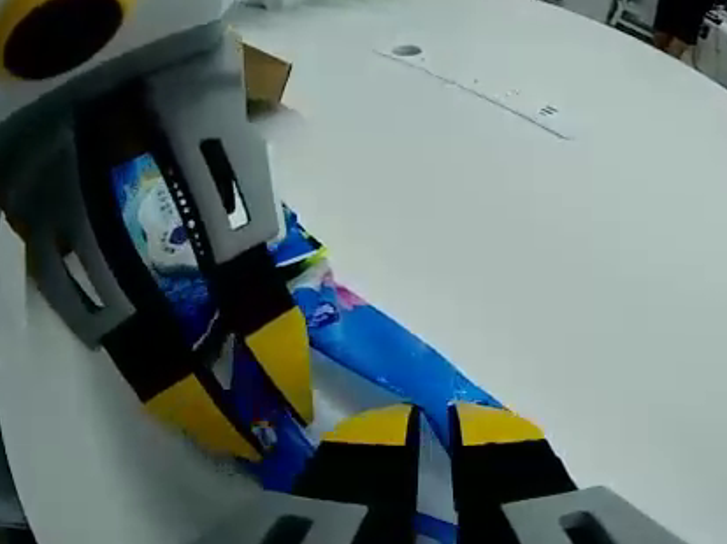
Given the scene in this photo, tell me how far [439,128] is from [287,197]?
0.496 ft

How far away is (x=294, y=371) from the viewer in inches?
4.74

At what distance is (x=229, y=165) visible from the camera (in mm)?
100

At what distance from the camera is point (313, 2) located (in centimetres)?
64.3

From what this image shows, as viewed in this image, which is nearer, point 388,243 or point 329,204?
point 388,243

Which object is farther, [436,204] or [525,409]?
[436,204]

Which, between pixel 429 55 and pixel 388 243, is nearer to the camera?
pixel 388 243

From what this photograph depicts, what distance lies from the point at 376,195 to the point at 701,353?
0.26 metres

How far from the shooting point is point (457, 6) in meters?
0.59

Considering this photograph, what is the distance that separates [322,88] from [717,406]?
0.46 meters

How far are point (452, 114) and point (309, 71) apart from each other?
0.656 feet

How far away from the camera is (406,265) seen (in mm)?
228

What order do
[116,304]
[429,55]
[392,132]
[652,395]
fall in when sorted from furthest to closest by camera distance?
1. [429,55]
2. [392,132]
3. [652,395]
4. [116,304]

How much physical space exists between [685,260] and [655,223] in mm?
41

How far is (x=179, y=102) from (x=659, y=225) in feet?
1.06

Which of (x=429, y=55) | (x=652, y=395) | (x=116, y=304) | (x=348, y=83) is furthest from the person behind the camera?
(x=429, y=55)

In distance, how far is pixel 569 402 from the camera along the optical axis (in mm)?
166

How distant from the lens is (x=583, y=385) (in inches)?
6.68

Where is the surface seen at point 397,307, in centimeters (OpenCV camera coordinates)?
(1.9, 2.1, 21.1)

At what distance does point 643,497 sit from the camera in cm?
12.5

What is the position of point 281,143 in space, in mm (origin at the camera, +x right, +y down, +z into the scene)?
(-77, -114, 316)

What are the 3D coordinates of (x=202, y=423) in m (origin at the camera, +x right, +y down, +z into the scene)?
(-0.055, 0.050, 0.107)

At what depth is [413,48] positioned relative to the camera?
43.5 centimetres
